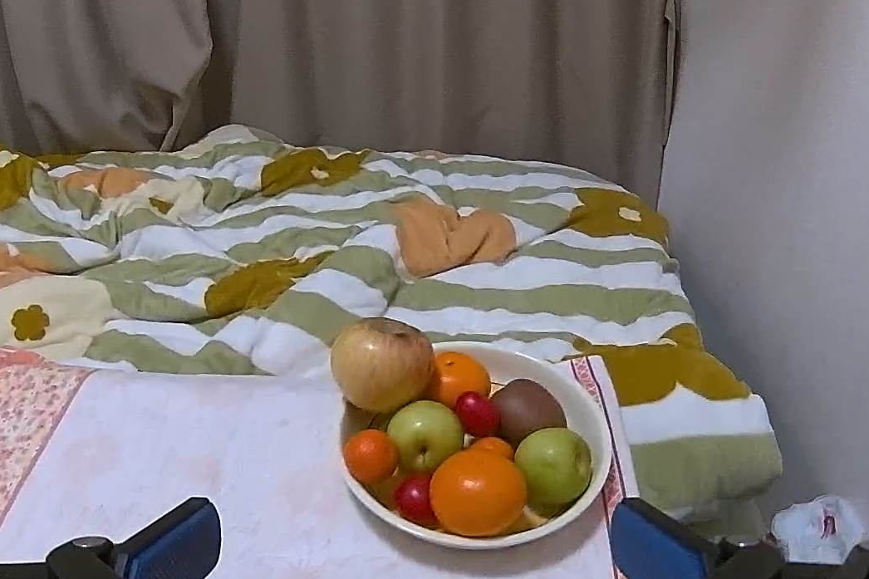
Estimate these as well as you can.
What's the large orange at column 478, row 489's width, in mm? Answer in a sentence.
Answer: The width across the large orange at column 478, row 489 works out to 59 mm.
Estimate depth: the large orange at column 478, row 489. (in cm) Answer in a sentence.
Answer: The camera is separated from the large orange at column 478, row 489 by 36.8 cm.
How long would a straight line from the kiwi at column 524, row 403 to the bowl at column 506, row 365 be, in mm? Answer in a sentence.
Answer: In the real scene, the kiwi at column 524, row 403 and the bowl at column 506, row 365 are separated by 66 mm, point to point.
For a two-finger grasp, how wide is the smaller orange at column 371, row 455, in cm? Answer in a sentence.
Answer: The physical width of the smaller orange at column 371, row 455 comes out to 3.5 cm.
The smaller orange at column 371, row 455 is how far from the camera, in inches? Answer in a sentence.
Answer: In this image, the depth of the smaller orange at column 371, row 455 is roughly 15.9 in.
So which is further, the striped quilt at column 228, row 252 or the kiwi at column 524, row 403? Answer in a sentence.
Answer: Measured from the camera, the farther of the striped quilt at column 228, row 252 and the kiwi at column 524, row 403 is the striped quilt.
